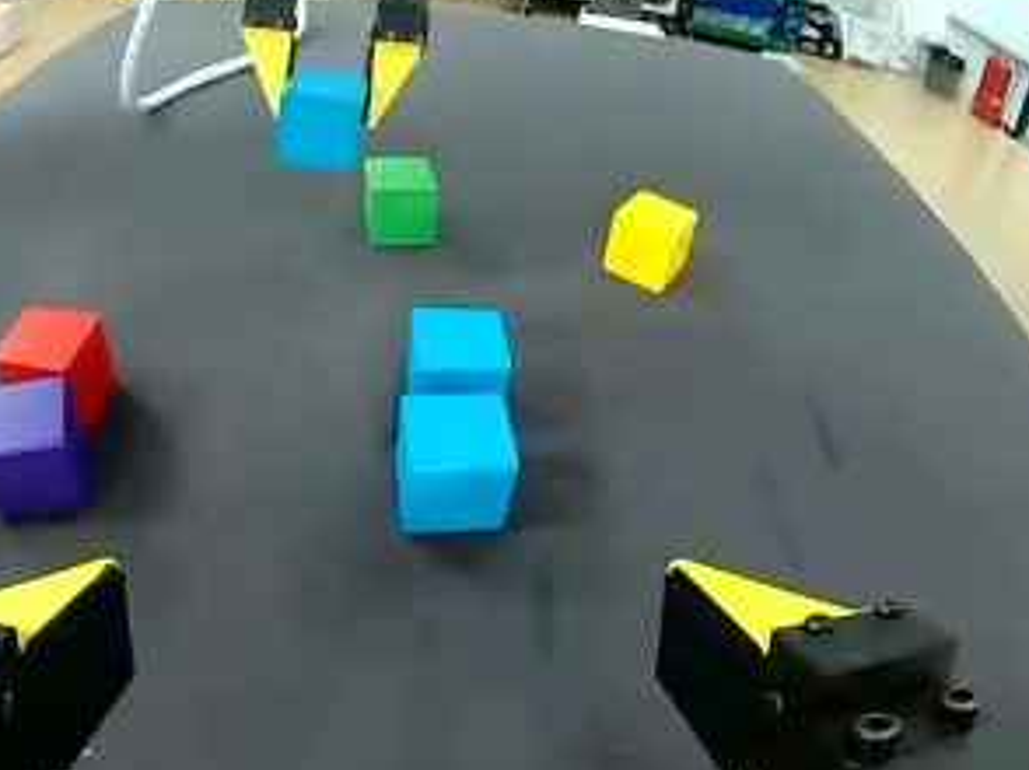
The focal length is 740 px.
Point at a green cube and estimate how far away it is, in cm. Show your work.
Pixel: (404, 201)
Endpoints: (400, 155), (400, 246)
Size in the image = 246 - 155 = 91 px
Real size ≈ 4.2 cm
Depth = focal length * real size / size in the image = 740 * 4.2 / 91 = 34.2 cm
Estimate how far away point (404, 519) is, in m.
0.21
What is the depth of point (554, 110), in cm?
48.4
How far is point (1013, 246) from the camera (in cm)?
212.2
